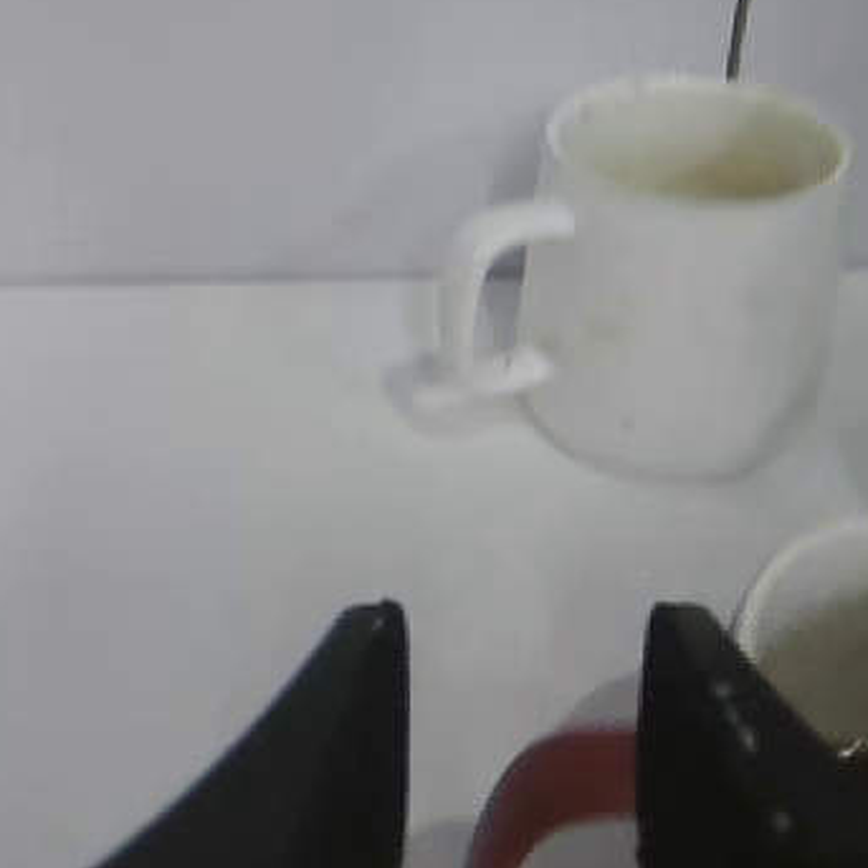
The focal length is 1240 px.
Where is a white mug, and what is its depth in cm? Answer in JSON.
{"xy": [676, 231], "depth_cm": 30.5}
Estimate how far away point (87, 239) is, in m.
0.411
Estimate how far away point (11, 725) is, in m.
0.270
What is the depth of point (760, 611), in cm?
20.6
